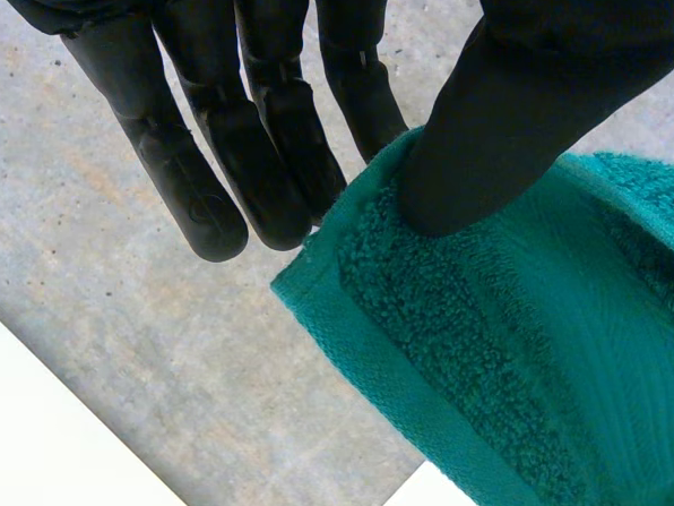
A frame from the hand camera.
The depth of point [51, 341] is 0.59 m.
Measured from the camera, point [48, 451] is 0.56 m away.
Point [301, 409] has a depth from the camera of 0.60 m.
